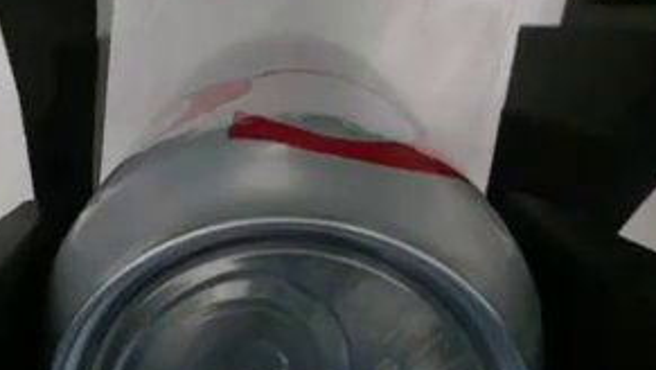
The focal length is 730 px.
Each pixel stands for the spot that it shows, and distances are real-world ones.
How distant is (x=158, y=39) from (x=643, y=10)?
17.7 cm

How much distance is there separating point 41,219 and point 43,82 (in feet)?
0.080

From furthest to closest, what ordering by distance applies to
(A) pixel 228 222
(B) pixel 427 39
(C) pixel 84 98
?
(B) pixel 427 39 > (C) pixel 84 98 > (A) pixel 228 222

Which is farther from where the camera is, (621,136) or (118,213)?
(621,136)

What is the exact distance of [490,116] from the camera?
0.899 feet

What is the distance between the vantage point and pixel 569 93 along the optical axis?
5.83 inches

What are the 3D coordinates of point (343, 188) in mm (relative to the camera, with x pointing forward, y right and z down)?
(82, 1, 0)

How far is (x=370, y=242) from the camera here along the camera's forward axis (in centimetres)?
8.0

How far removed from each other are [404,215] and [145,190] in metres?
0.030

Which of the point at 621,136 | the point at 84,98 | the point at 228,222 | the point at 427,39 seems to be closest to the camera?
the point at 228,222

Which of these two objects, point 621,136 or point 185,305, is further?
point 621,136

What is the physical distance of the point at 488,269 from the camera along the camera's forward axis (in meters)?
0.084

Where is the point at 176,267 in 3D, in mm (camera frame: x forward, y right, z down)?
(79, -17, 9)

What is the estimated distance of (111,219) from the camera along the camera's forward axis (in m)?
0.083

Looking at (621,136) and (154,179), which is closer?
(154,179)

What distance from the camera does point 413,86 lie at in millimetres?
272

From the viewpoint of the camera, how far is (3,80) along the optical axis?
255 mm

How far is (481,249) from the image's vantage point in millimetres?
85

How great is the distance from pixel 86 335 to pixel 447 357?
3.9 centimetres

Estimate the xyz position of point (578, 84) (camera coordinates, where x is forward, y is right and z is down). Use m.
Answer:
(0.146, 0.047, -0.019)

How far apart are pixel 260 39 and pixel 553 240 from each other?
18.9 cm

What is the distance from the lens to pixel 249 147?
86 millimetres
